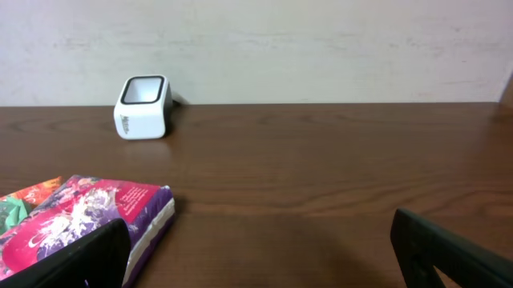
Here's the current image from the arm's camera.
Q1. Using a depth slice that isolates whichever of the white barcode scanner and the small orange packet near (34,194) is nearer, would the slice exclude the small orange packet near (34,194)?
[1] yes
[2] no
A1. [2] no

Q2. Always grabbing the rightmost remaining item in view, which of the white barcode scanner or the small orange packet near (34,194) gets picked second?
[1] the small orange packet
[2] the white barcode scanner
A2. [1] the small orange packet

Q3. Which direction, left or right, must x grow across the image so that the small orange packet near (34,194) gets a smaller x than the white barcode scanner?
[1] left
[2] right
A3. [2] right

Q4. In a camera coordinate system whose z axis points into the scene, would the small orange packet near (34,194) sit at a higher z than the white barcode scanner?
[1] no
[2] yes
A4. [1] no

